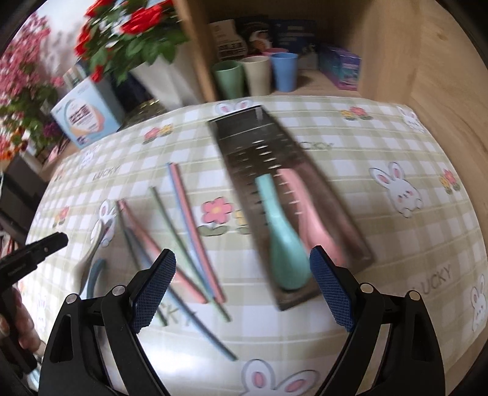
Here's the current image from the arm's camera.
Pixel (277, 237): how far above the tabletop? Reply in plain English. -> Its height is 0.017 metres.
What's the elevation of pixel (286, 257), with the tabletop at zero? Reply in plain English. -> It's 0.015 metres up.
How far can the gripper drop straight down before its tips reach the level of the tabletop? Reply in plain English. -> The tips are 0.072 metres up.
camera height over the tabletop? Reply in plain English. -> It's 0.199 metres up.
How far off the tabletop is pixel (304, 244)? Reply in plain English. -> It's 0.015 metres up.
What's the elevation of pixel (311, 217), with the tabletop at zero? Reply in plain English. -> Its height is 0.019 metres.
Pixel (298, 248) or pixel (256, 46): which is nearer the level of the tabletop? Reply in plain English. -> It's pixel (298, 248).
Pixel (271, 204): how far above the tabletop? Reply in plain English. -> Its height is 0.021 metres.
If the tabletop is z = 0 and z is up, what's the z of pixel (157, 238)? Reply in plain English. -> It's 0.000 metres up.
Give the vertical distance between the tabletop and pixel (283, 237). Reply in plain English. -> It's 0.019 metres up.
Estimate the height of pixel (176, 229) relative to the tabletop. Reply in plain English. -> It's 0.000 metres up.
